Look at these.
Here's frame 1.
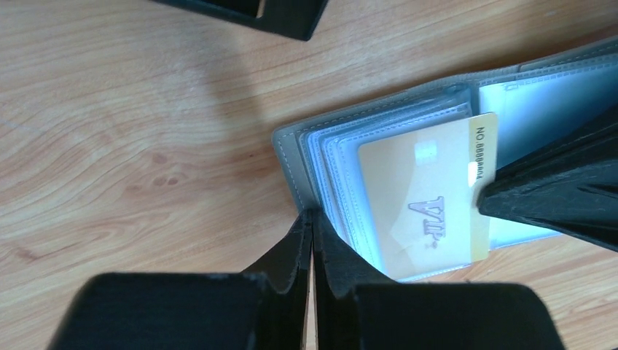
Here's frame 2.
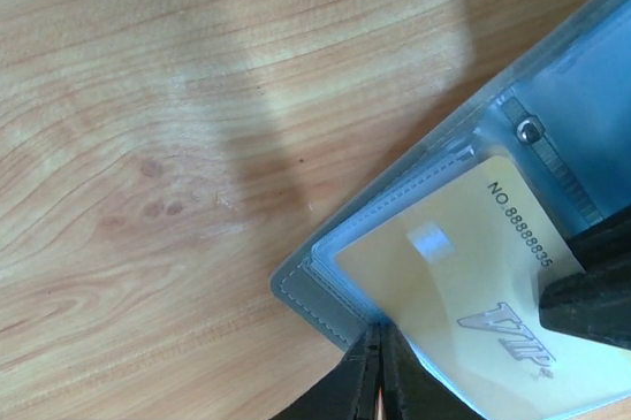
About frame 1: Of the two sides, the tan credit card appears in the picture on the right.
